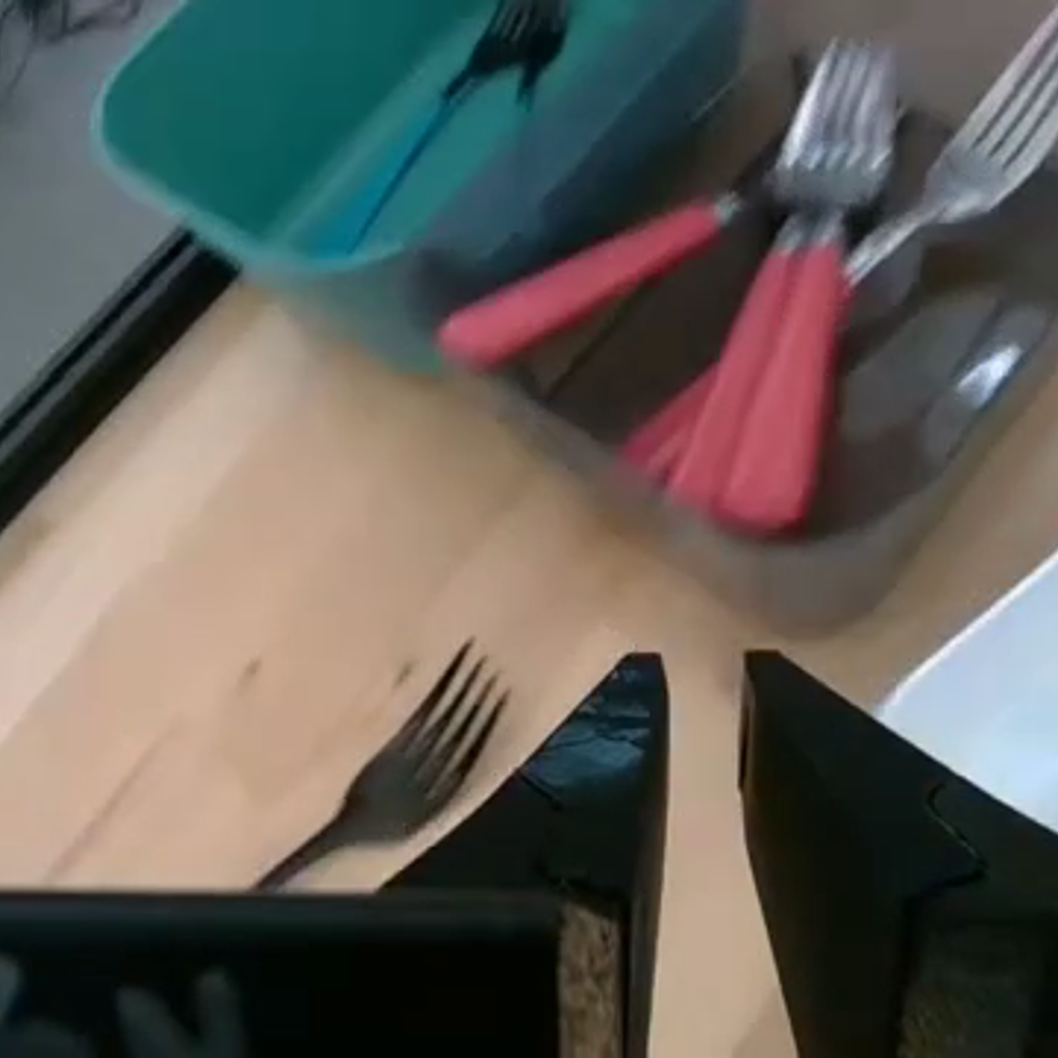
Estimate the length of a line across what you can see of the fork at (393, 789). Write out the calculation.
Real size ≈ 2.5 cm
Endpoints: (366, 765), (428, 819)
Size in the image = √((428 − 366)² + (819 − 765)²) = 82 px
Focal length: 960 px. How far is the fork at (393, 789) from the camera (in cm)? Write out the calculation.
Depth = focal length × real size / size in the image = 960 × 2.5 / 82 = 29.3 cm
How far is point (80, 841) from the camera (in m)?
0.287
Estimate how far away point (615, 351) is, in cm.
31.2
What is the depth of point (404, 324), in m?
0.279
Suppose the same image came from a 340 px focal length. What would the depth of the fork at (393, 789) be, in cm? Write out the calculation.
Depth = focal length × real size / size in the image = 340 × 2.5 / 82 = 10.4 cm
